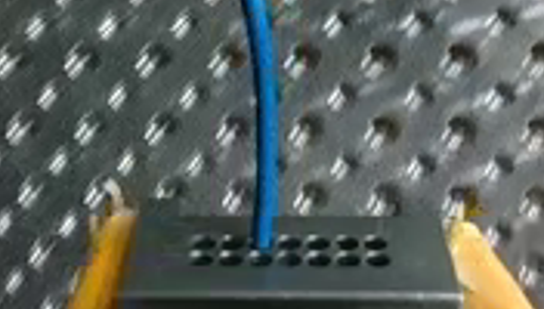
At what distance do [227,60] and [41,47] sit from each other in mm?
51

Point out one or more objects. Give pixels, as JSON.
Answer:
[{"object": "connector", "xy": [292, 295]}]

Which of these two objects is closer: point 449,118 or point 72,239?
point 449,118

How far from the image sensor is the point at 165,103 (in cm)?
25.1

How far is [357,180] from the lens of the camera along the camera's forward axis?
0.825ft

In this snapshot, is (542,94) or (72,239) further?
(72,239)

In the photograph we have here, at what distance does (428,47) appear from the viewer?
0.767 ft

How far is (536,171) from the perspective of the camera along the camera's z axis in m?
0.24

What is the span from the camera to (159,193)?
0.865ft

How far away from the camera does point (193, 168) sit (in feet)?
0.85

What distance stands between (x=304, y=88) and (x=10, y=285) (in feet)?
0.37

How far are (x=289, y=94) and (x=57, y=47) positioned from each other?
0.06m

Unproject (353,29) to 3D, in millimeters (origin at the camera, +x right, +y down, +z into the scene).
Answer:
(21, -32, 235)

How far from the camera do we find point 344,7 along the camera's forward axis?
0.765 ft

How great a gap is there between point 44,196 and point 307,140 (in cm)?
8.0

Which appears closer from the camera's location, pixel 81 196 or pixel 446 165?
pixel 446 165

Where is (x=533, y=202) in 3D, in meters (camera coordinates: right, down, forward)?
(0.069, 0.013, 0.248)

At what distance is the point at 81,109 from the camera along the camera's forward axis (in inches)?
10.08
